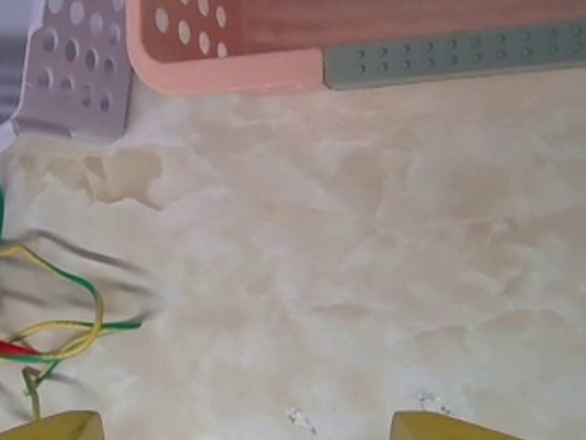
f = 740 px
Work out how far the pink basket seen at column 467, row 51 is from the camera's viewpoint. Measure in centimeters. Digits only. Don't guess: give missing if it isn't shown.
20.0

